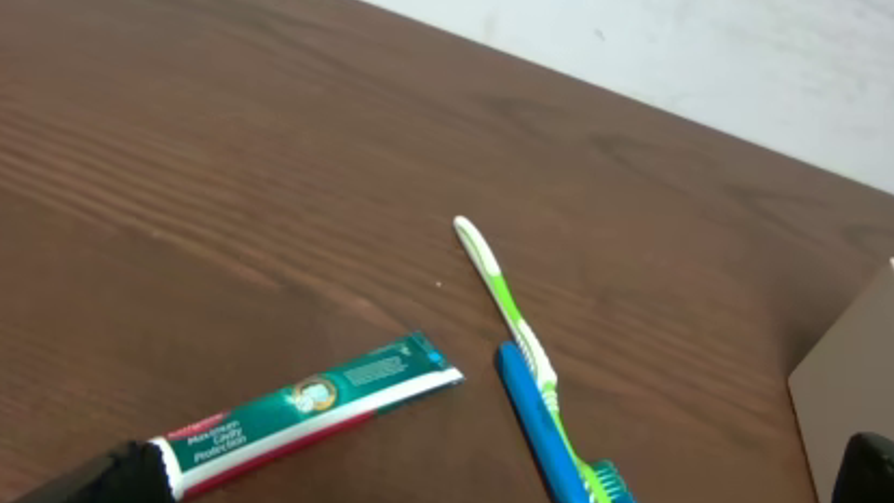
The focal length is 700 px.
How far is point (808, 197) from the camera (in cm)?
56.5
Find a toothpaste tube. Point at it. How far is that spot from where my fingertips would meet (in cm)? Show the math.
Where the fingertips would meet: at (481, 475), depth ≈ 9.5 cm
Toothpaste tube: at (253, 432), depth ≈ 24.0 cm
Forward = object depth − fingertip depth = 24.0 − 9.5 = 14.5 cm
Right of the fingertips ≈ -7.9 cm
Down from the fingertips ≈ 3.7 cm
Straight-line distance = √(forward² + right² + down²) = √(14.5² + (-7.9)² + 3.7²) = 16.9 cm
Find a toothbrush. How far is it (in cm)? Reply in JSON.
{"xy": [607, 495], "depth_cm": 27.4}
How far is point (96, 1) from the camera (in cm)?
46.6
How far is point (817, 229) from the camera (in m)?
0.525
